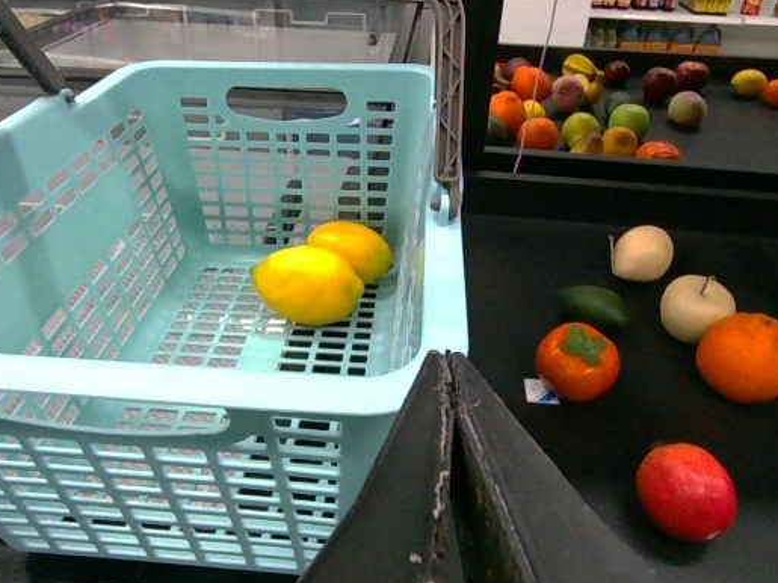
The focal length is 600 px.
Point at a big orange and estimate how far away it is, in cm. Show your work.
Pixel: (745, 351)
Endpoints: (747, 313), (747, 402)
Size in pixels = 402 - 313 = 89 px
True size ≈ 9.5 cm
Depth = focal length * true size / size in pixels = 600 * 9.5 / 89 = 64.0 cm
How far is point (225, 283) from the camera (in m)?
0.555
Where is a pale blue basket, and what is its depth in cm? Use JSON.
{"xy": [195, 437], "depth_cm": 23.7}
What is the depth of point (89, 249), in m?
0.430
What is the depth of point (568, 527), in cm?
6.4
